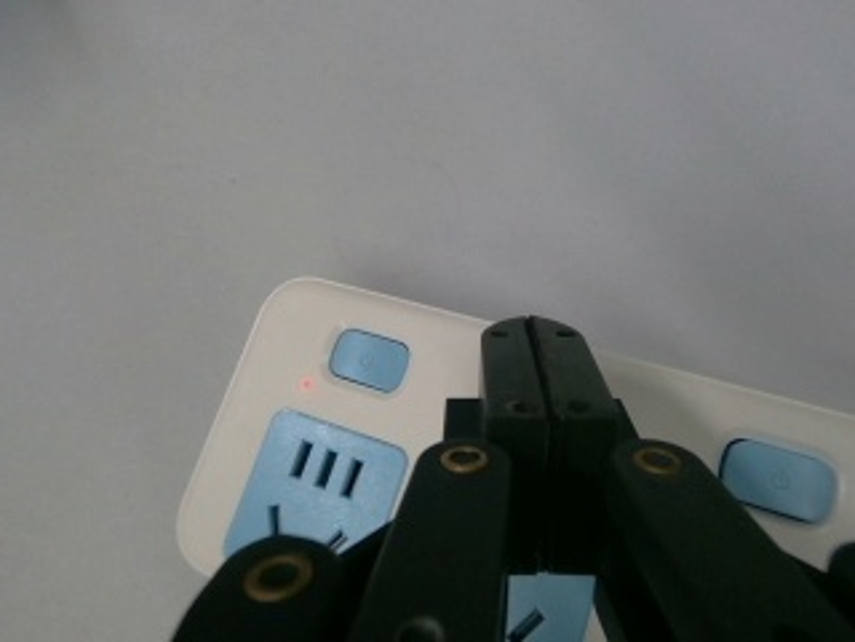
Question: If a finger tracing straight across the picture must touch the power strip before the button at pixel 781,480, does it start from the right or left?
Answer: left

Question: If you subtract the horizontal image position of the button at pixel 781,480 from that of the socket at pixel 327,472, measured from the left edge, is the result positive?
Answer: no

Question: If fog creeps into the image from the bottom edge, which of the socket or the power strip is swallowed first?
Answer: the socket

